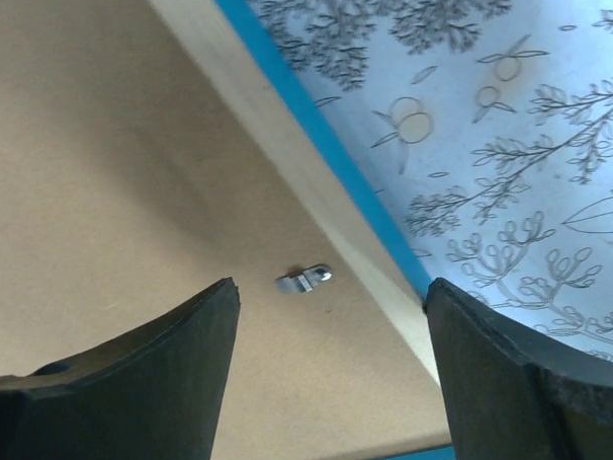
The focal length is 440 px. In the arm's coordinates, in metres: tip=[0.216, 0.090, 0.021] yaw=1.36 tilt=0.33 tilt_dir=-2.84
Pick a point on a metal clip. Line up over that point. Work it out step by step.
Metal clip: at (298, 283)
Where the gripper would land: (337, 266)
Gap right in the image ≈ -0.015 m
Gap up in the image ≈ -0.008 m
Image right, in the arm's axes = (cos(yaw), sin(yaw)) = (cos(1.36), sin(1.36)) = (0.209, 0.978)
Image up, in the arm's axes = (-sin(yaw), cos(yaw)) = (-0.978, 0.209)
Move = gap right · image right + gap up · image up = -0.015 · (0.209, 0.978) + (-0.008) · (-0.978, 0.209) = (0.005, -0.016) m
Target = tip + move = (0.216, 0.090) + (0.005, -0.016) = (0.221, 0.074) m
Length of the move = √(0.005² + (-0.016)²) = 0.017 m
Lined up already (within 0.02 m)? 0.017 < 0.02, so yes
